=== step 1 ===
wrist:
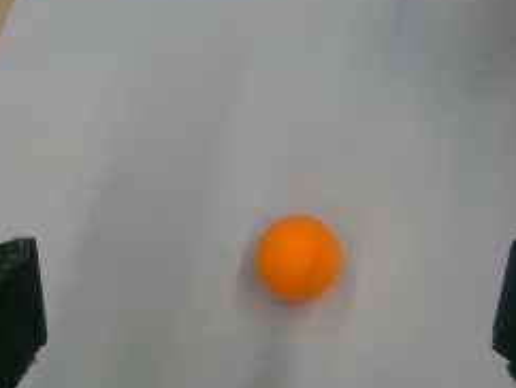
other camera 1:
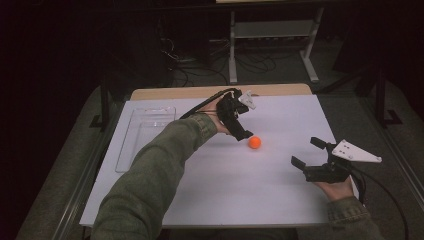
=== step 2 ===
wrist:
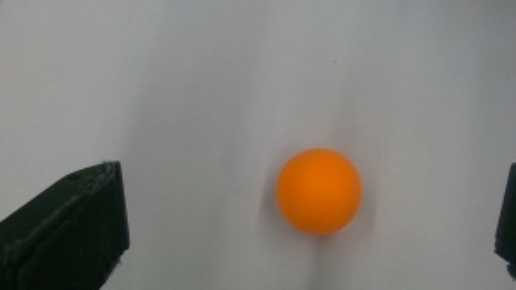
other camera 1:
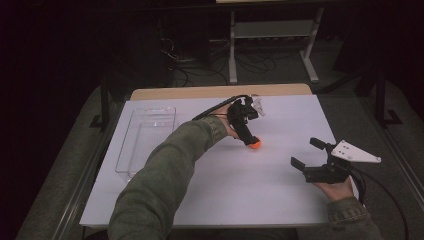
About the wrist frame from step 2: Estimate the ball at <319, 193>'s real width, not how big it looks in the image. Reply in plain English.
1.5 inches, roughly.
